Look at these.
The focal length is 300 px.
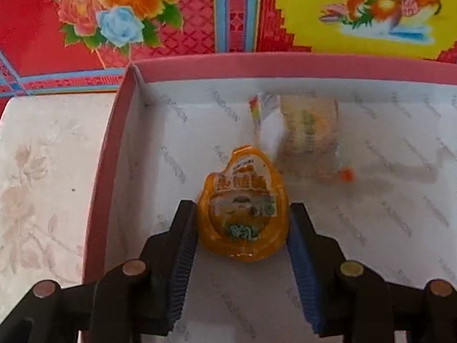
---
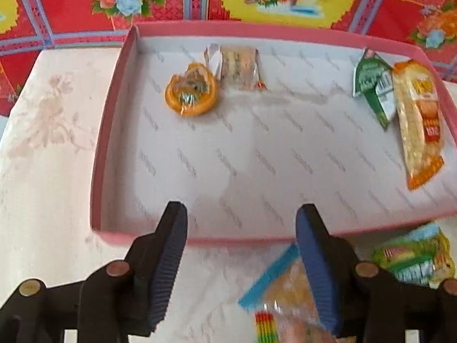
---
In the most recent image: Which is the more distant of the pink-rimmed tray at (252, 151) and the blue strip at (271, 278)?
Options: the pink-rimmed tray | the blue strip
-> the pink-rimmed tray
